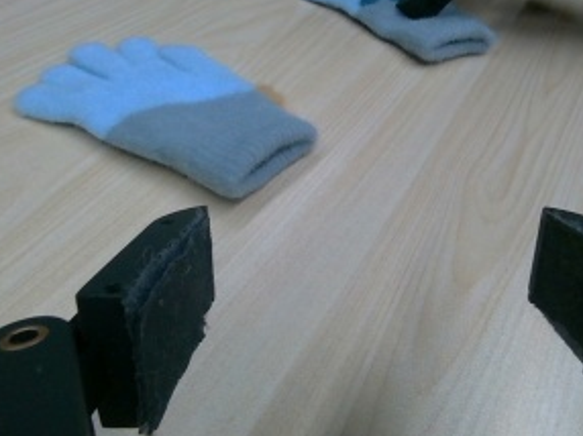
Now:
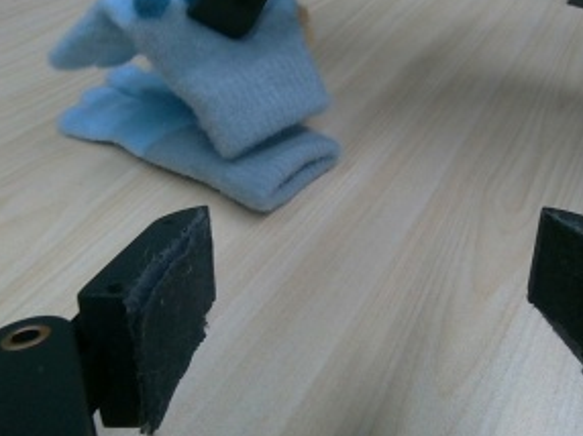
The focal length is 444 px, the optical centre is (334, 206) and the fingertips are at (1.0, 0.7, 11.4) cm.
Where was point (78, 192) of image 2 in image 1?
[34, 177]
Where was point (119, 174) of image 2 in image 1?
[79, 158]
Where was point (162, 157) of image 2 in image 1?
[126, 141]
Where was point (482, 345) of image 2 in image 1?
[461, 339]
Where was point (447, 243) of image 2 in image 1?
[427, 233]
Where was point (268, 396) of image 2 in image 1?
[234, 394]
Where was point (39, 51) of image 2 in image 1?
out of view
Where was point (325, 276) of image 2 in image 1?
[298, 267]
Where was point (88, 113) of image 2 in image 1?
[48, 92]
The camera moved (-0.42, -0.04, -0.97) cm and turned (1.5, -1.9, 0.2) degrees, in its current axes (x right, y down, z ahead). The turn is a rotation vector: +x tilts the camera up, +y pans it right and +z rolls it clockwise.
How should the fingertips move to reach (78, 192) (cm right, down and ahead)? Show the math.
Match in image 1: (34, 177)
Lens distortion: small
With the camera's turn undone = (34, 177) rotated by (-1.5, 1.9, -0.2) degrees = (55, 190)
Shift in x = 55 − 78 = -23 px
Pixels from centre = 55 − 334 = -279 px
Depth = (focal length × move right − pixels from centre × move ahead) ÷ shift = (444 × (-0.42) − (-279) × (-0.97)) ÷ (-23) = (-186.48 − 270.63) ÷ (-23) = -457.11 ÷ (-23) = 19.9 cm
Right of the camera = (x − centre x) × depth ÷ focal length = (78 − 334) × 19.9 ÷ 444 = -11.5 cm
Down from the camera = (y − centre y) × depth ÷ focal length = (192 − 206) × 19.9 ÷ 444 = -0.6 cm
Offset = (right, down, depth) − fingertips = (-11.5, -0.6, 19.9) − (1.0, 0.7, 11.4) = (-12.5, -1.3, 8.5) cm
Between the fingers? no
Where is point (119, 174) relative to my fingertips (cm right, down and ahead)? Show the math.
Match in image 1: (79, 158)
Lens distortion: small, but the shift is too small to rely on once the turn is undone
Estimated depth ≈ 20.1 cm
Right of the camera = (x − centre x) × depth ÷ focal length = (119 − 334) × 20.1 ÷ 444 = -9.7 cm
Down from the camera = (y − centre y) × depth ÷ focal length = (174 − 206) × 20.1 ÷ 444 = -1.4 cm
Offset = (right, down, depth) − fingertips = (-9.7, -1.4, 20.1) − (1.0, 0.7, 11.4) = (-10.7, -2.1, 8.7) cm
Between the fingers? no
